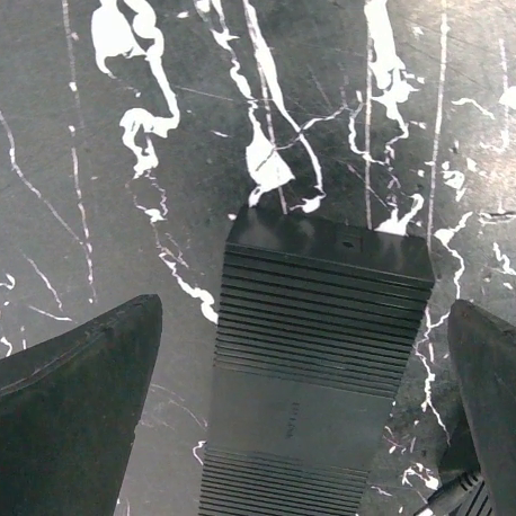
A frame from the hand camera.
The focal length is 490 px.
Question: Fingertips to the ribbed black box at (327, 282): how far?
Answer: Estimated at 1 cm.

